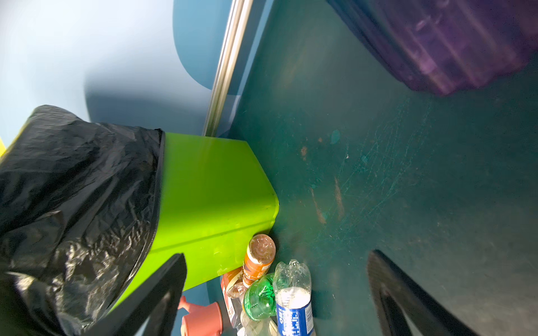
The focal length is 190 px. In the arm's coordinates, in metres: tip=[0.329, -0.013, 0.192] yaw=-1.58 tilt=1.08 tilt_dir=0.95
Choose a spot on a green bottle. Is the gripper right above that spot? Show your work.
Green bottle: at (258, 301)
Spot straight below the gripper: (416, 211)
Gap right in the image ≈ -0.228 m
Gap up in the image ≈ -0.186 m
Image right, in the arm's axes = (cos(yaw), sin(yaw)) = (cos(-1.58), sin(-1.58)) = (-0.009, -1.000)
Image up, in the arm's axes = (-sin(yaw), cos(yaw)) = (1.000, -0.009)
Move = gap right * image right + gap up * image up = -0.228 * (-0.009, -1.000) + (-0.186) * (1.000, -0.009) = (-0.184, 0.230) m
Goal = tip + move = (0.329, -0.013) + (-0.184, 0.230) = (0.145, 0.217) m
Length of the move = sqrt((-0.184)^2 + 0.230^2) = 0.295 m
Lined up (within 0.02 m)? 0.295 >= 0.02, so no
